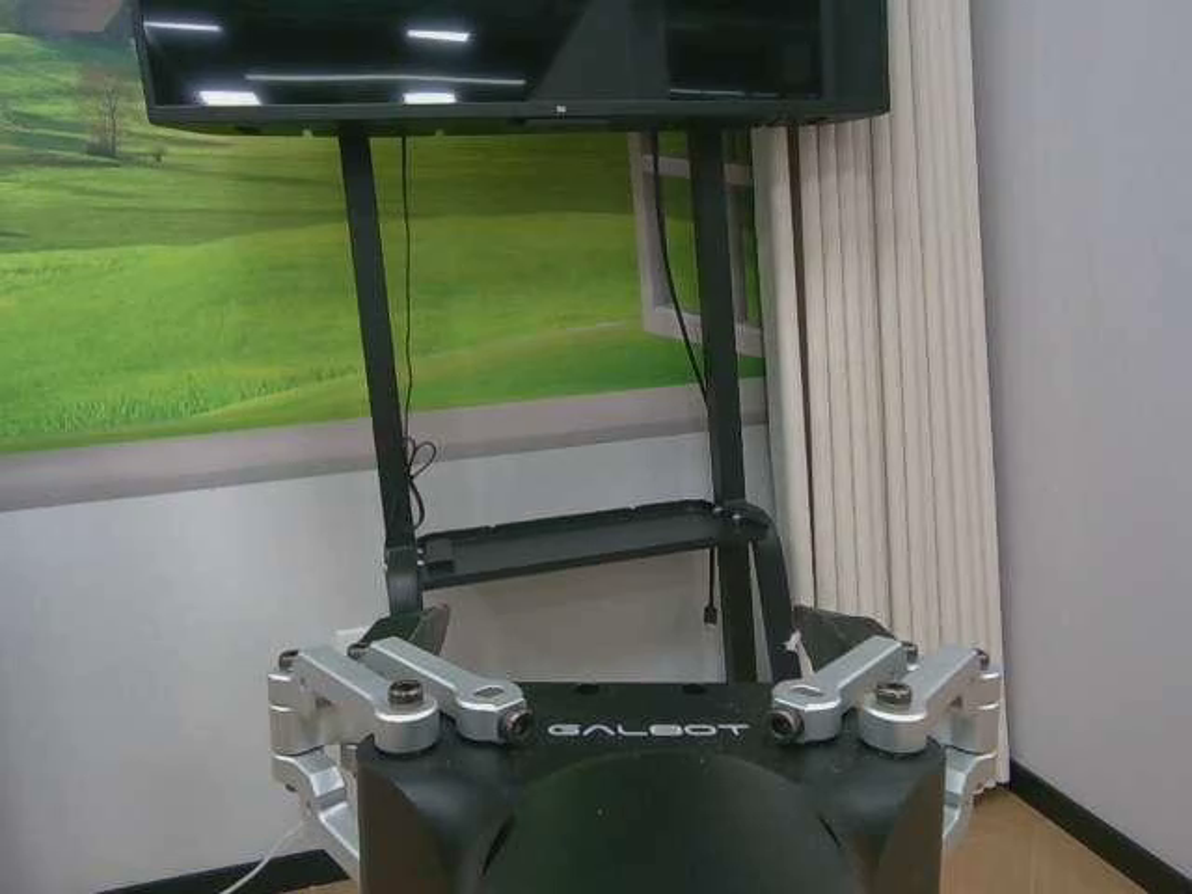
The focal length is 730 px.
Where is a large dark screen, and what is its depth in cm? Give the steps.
Location: (501, 56)
Opposite edges: (140, 67), (887, 67)
Span in pixels = 887 - 140 = 747 px
Physical span ≈ 96.2 cm
Depth = focal length × physical span / span in pixels = 730 × 96.2 / 747 = 94.0 cm
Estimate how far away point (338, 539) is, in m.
1.185
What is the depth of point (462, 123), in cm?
93.3
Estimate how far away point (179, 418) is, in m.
1.118
